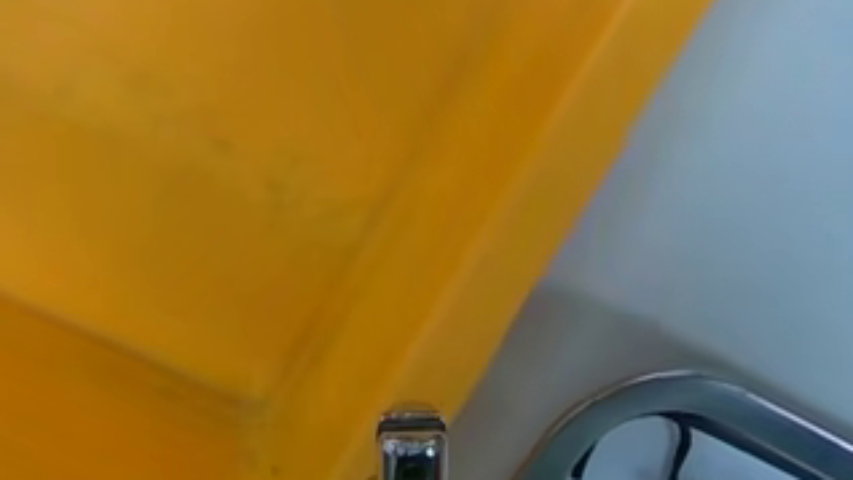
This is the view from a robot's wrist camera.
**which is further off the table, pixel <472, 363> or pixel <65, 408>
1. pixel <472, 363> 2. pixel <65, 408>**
1.

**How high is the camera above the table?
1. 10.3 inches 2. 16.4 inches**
1.

